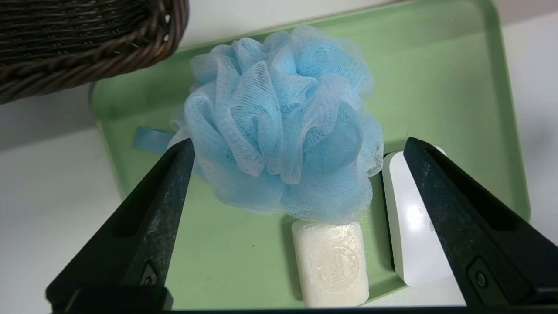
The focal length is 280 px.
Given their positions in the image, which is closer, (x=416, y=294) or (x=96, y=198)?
(x=96, y=198)

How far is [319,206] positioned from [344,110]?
5.5 cm

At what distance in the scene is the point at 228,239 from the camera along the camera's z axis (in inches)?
10.00

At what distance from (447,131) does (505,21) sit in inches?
5.15

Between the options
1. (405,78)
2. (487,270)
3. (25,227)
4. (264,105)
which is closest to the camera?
(487,270)

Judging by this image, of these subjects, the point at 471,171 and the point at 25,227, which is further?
the point at 471,171

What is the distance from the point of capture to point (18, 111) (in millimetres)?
221

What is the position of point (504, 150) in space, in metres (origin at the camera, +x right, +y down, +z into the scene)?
(0.248, -0.005, 0.302)

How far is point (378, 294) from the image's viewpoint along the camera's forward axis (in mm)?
276

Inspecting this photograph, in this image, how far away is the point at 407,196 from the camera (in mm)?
251

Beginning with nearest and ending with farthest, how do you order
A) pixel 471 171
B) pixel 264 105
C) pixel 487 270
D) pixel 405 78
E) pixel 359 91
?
pixel 487 270 < pixel 264 105 < pixel 359 91 < pixel 405 78 < pixel 471 171

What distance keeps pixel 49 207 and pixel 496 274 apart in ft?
0.948

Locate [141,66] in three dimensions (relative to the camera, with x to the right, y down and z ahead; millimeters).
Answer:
(-73, -48, 153)

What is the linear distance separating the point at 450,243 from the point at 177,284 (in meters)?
0.230

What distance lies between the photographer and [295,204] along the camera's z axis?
0.164 m

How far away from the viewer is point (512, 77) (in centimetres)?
29.7

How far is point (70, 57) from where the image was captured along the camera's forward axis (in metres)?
0.143

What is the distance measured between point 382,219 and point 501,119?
17.0 centimetres

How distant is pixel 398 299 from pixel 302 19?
0.295m

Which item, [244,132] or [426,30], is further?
[426,30]

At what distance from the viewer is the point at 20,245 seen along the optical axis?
0.743 feet

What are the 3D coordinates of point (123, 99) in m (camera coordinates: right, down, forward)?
(-0.127, -0.046, 0.231)

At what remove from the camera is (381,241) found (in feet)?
0.920
